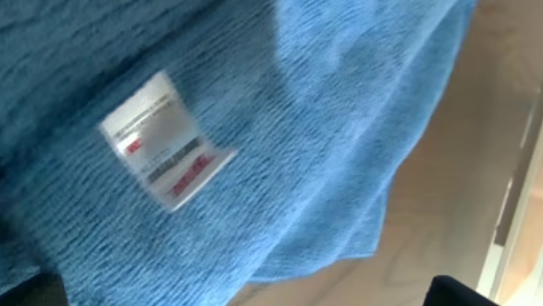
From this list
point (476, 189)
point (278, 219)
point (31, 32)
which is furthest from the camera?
point (476, 189)

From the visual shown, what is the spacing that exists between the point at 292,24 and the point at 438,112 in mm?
246

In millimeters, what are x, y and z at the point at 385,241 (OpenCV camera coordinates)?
(84, 66, 331)

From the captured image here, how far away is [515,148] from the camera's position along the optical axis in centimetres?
79.6

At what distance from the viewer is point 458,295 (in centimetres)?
8.5

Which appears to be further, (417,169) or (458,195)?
(458,195)

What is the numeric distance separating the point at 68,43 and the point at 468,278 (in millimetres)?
788

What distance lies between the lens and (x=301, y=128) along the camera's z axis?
0.152 m

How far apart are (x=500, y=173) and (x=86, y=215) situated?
0.752 meters

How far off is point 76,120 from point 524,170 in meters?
1.233

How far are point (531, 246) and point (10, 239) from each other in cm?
172.9

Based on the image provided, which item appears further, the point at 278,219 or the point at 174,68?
the point at 278,219

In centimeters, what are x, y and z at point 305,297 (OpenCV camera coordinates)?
(1.8, 7.9, 24.2)

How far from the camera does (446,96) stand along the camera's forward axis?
35.6cm

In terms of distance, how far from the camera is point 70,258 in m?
0.096

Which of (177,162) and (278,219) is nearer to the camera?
(177,162)

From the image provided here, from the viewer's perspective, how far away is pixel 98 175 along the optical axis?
0.097 meters

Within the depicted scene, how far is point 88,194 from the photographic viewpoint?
0.096 metres

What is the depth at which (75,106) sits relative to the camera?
0.093 m

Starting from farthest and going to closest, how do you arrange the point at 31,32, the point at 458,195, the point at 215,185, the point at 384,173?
the point at 458,195 > the point at 384,173 > the point at 215,185 > the point at 31,32

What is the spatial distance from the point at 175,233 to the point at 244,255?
0.099ft

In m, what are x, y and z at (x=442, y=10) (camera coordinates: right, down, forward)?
(0.087, -0.074, 0.227)

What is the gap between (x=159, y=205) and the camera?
0.110m
